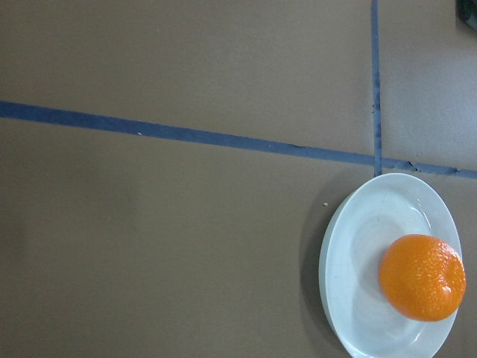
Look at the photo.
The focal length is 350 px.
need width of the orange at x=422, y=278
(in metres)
Roughly 0.078 m.
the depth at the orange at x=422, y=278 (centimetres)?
It's roughly 30.9 cm from the lens.
